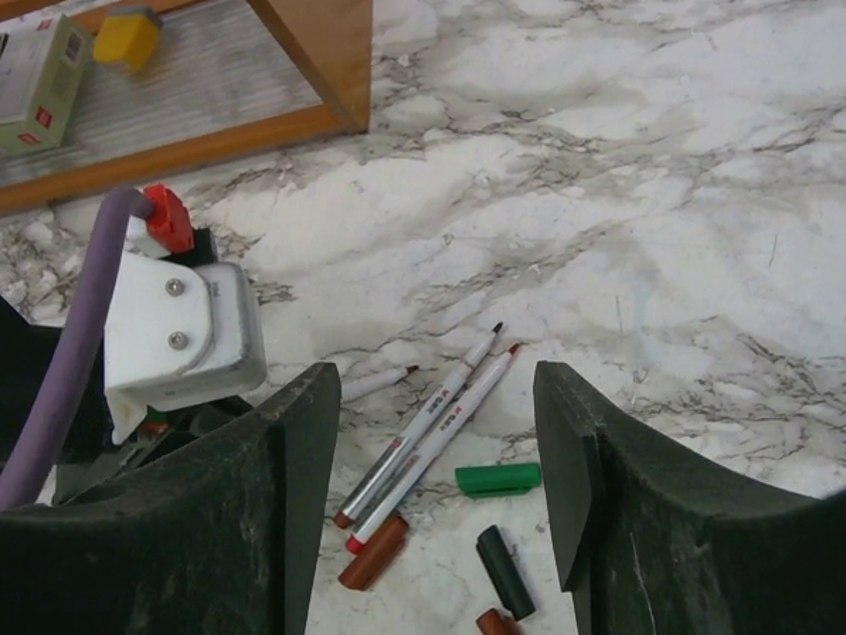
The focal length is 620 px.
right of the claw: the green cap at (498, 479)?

yes

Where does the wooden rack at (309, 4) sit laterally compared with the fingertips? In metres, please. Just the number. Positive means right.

-0.081

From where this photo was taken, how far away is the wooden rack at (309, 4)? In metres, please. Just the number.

0.353

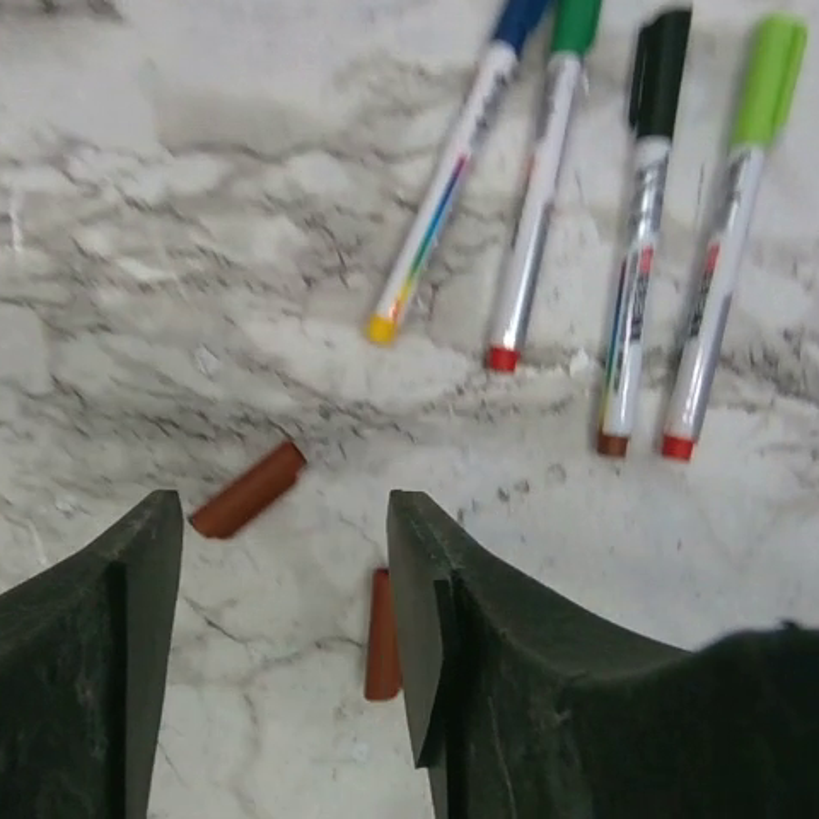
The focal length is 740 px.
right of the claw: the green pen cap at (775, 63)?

yes

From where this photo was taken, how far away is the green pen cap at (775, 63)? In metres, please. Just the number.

0.224

